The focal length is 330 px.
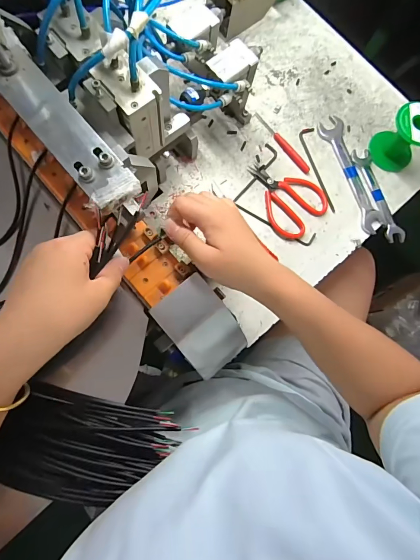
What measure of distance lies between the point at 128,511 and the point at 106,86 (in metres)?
0.349

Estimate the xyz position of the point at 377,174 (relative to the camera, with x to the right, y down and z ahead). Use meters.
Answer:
(0.263, -0.167, 0.528)

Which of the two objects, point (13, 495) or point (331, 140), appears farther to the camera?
point (331, 140)

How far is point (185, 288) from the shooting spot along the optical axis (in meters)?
0.320

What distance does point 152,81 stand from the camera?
308 millimetres

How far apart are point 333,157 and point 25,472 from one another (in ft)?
1.851

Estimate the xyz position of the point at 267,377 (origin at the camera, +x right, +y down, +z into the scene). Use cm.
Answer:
(8.4, 14.2, 49.8)

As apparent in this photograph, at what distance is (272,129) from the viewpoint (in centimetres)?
52.2

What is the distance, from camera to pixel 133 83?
297 mm

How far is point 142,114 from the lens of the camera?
316 mm

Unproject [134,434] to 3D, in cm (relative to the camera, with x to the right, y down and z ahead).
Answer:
(-7.3, 14.7, 32.2)

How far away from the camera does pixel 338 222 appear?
1.676ft

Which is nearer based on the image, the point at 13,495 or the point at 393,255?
the point at 13,495

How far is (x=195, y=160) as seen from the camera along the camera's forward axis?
0.500 meters

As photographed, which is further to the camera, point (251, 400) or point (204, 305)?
point (251, 400)

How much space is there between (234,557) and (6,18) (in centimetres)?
48.5

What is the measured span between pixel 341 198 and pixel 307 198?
0.182 ft

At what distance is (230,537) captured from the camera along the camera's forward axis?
198 mm

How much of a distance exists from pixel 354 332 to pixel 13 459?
1.100 feet

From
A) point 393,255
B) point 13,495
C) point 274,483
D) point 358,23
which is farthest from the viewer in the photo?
point 393,255

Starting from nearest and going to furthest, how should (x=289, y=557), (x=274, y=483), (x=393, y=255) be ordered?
1. (x=289, y=557)
2. (x=274, y=483)
3. (x=393, y=255)

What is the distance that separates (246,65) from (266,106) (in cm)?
12.1

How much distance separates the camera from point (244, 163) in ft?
1.664
